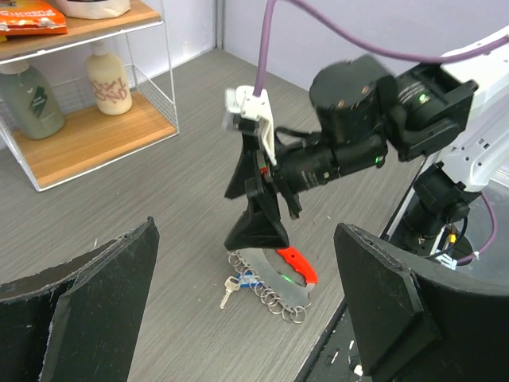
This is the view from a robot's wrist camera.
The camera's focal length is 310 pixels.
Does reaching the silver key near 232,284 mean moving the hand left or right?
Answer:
The answer is left.
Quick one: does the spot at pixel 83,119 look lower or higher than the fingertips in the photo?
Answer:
In the photo, the spot at pixel 83,119 appears higher than the fingertips.
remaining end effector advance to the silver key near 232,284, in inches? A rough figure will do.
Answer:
Roughly 5 inches.
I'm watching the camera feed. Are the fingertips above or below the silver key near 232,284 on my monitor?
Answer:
In the 2D image, the fingertips are above the silver key near 232,284.
